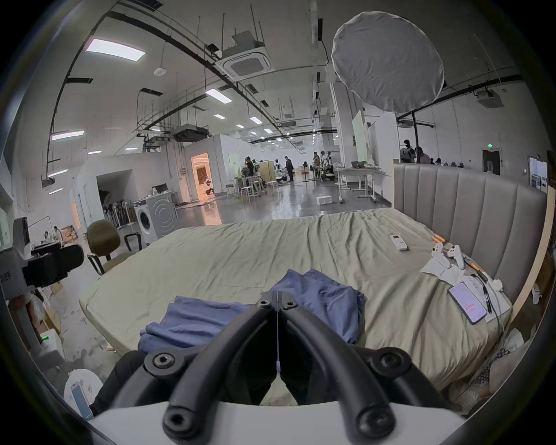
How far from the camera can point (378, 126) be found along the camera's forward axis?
106.56 inches

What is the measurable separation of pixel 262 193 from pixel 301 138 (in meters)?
3.434

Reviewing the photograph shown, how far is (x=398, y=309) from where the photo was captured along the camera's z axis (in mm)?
326

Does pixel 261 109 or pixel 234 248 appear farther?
pixel 261 109

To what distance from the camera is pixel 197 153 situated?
702.0 cm

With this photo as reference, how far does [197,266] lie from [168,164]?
8511 millimetres

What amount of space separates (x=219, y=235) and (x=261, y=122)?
8.033 metres

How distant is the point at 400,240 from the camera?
24.41 inches

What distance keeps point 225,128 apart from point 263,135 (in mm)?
1986

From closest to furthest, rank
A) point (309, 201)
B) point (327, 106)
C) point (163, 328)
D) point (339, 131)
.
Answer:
1. point (163, 328)
2. point (309, 201)
3. point (339, 131)
4. point (327, 106)

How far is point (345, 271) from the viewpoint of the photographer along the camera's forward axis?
21.39 inches

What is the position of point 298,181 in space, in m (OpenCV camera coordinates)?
(0.956, -1.938, 7.542)

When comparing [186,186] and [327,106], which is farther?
[186,186]

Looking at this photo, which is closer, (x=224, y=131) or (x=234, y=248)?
(x=234, y=248)

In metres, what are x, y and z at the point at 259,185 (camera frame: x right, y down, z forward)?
(-0.739, -1.495, 6.534)

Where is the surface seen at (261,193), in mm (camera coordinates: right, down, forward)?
(-676, -1151, 6432)

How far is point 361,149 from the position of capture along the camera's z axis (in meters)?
3.644

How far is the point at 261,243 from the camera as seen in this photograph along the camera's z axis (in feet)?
2.865

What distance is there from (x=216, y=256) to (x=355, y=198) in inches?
143.62

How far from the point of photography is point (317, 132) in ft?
22.786

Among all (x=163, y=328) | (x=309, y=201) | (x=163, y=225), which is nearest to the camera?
(x=163, y=328)

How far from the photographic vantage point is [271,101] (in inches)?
267.61

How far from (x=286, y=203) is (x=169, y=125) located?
6968mm
